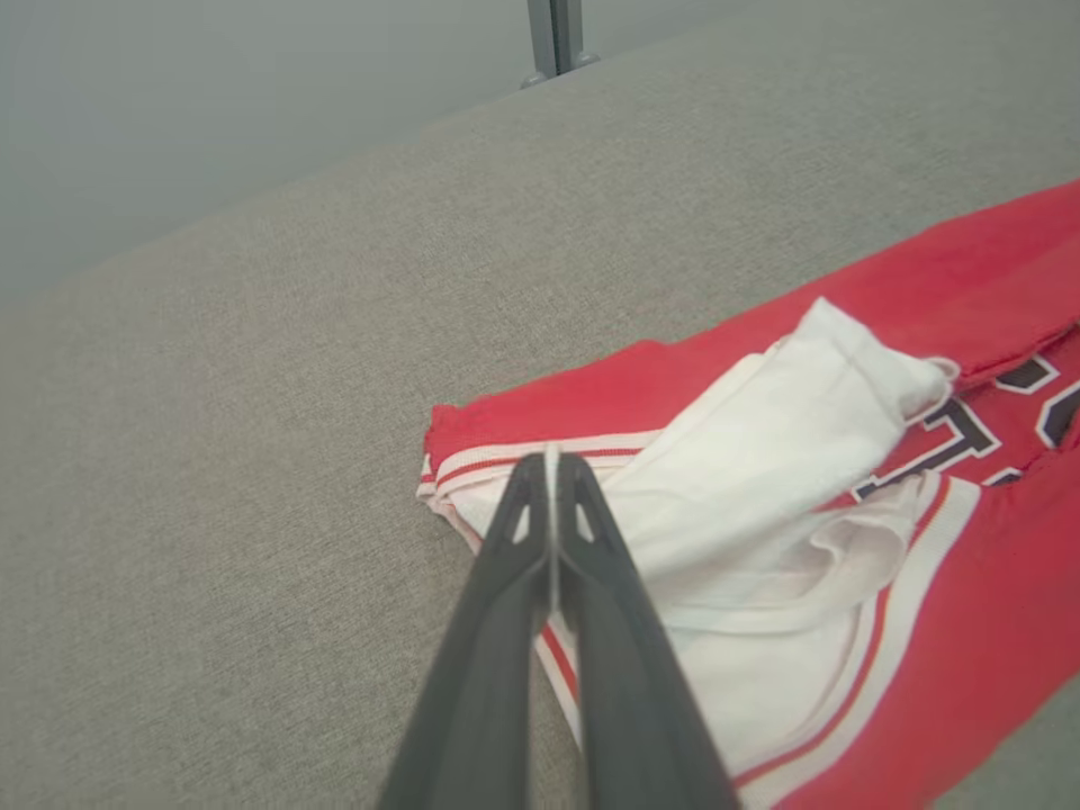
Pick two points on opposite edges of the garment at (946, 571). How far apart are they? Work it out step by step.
True size: about 17.7 cm
Edge pixels: (836, 272), (1006, 734)
Size in pixels = sqrt((1006 - 836)^2 + (734 - 272)^2) = 492 px
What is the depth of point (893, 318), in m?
0.220
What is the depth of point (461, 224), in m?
0.289
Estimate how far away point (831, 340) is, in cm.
14.1
